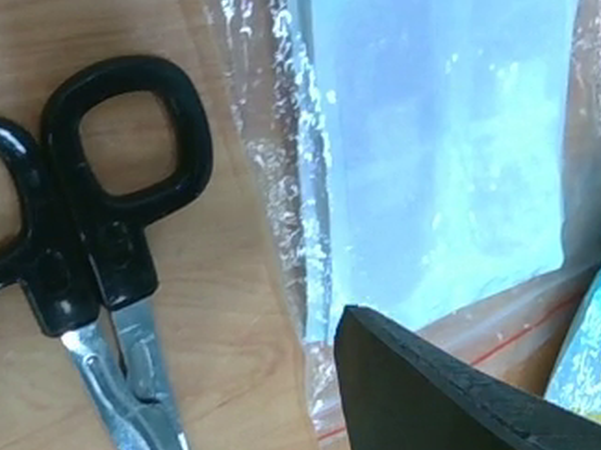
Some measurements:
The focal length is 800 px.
> which one is more distant the point at <475, 165> or the point at <30, 182>
point at <475, 165>
> How far from the camera would you say the point at <6, 156> is in meters? Digits only.
0.136
> What is the true 3D distance from the point at <386, 143> to the point at <30, 182> in meters? Digits only.
0.072
